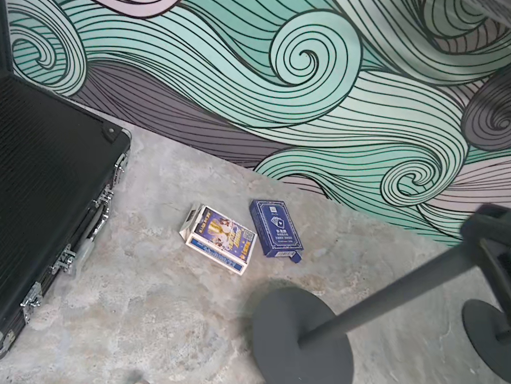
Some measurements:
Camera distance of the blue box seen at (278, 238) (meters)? 0.511 m.
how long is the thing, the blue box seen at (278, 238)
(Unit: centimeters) 9.3 cm.
